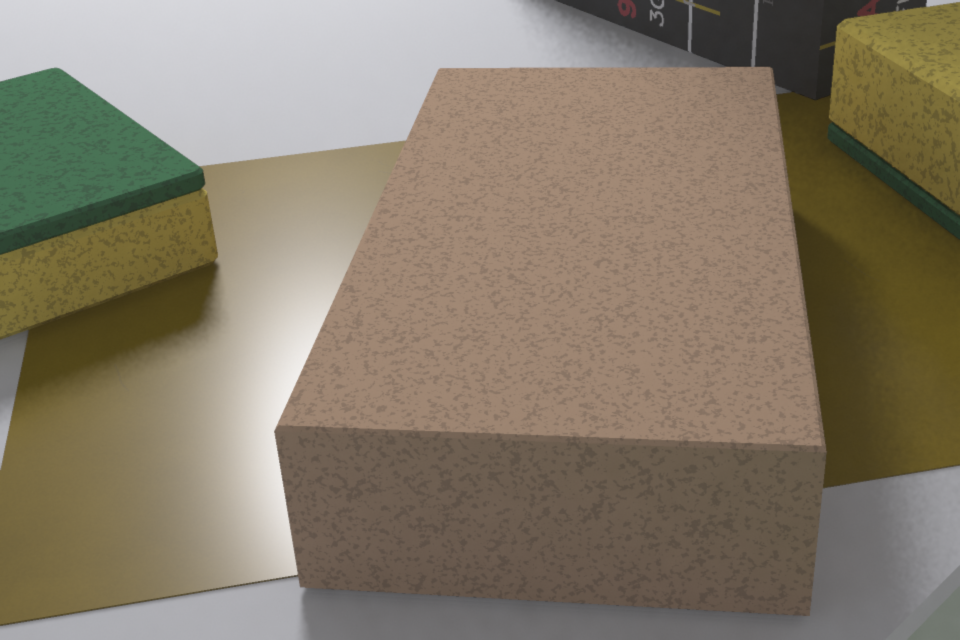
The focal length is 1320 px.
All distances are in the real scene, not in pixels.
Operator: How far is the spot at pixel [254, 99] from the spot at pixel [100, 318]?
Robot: 15.8cm.
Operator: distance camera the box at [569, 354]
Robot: 25.6cm.
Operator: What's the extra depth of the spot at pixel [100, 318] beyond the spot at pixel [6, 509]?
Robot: 6.9cm.
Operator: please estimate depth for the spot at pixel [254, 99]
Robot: 49.1cm.
